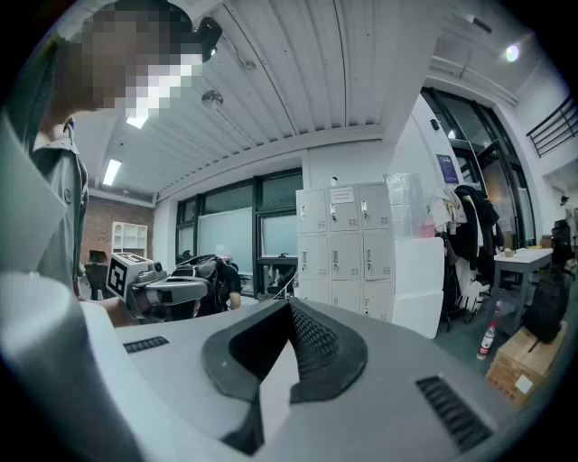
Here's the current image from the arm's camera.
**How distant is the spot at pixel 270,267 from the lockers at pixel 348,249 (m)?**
Approx. 1.534 metres.

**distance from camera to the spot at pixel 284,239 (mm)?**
Approx. 2261 millimetres.

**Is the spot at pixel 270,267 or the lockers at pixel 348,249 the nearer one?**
The lockers at pixel 348,249.

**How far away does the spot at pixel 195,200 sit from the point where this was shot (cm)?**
Approx. 307.8 centimetres.

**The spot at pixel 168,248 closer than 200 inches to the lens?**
Yes.

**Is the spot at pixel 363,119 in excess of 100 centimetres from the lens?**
Yes.

